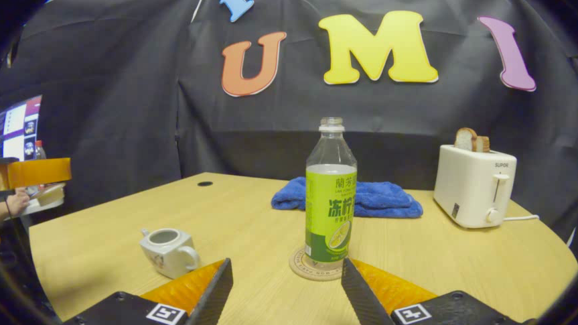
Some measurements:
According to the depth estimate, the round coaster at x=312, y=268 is 0.26 m from the camera.
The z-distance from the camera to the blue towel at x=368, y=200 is 0.44 m.
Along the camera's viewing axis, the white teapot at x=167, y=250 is 0.21 m out.
